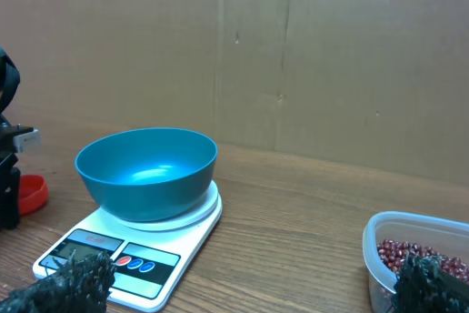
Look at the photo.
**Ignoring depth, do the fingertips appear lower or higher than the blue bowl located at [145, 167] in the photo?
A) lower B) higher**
A

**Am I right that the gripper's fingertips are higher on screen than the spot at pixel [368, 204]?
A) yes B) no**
B

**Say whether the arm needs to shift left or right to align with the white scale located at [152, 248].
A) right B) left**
B

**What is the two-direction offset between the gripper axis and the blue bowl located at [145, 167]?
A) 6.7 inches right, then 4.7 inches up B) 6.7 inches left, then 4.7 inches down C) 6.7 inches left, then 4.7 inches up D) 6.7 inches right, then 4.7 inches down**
B

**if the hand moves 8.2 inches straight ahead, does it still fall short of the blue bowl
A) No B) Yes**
B

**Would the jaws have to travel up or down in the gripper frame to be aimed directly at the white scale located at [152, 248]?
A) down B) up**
A

